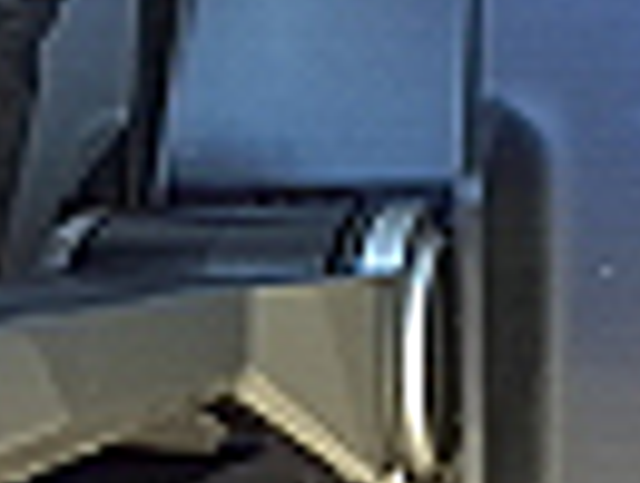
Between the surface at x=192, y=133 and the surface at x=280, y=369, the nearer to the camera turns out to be the surface at x=280, y=369.
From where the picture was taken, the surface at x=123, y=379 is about 20.3 cm away.
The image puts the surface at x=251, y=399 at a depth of 26.3 cm.
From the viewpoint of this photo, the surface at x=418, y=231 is 36.2 cm away.
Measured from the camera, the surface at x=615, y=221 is 40.1 cm away.
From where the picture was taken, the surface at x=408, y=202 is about 38.8 cm away.
